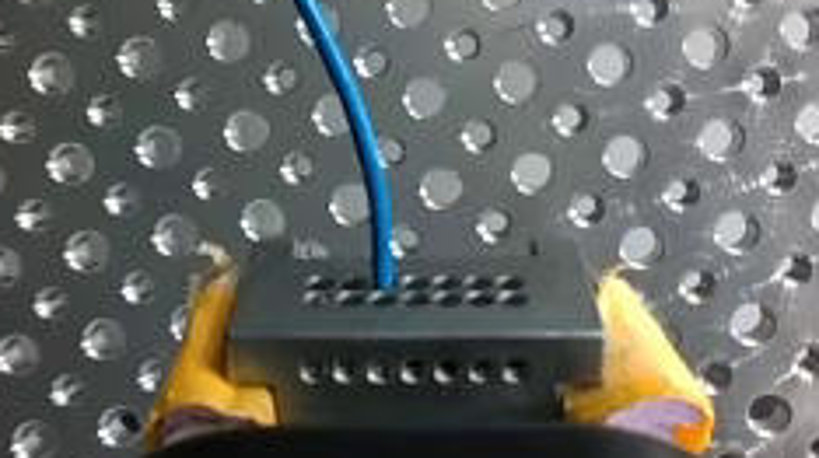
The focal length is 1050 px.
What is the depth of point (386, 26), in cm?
22.8
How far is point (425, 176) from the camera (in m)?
0.229
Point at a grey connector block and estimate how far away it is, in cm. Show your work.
Location: (449, 351)
Endpoints: (228, 337), (599, 332)
Size in the image = √((599 − 228)² + (337 − 332)²) = 371 px
True size ≈ 4.0 cm
Depth = focal length × true size ÷ size in the image = 1050 × 4.0 ÷ 371 = 11.3 cm
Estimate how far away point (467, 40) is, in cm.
23.2
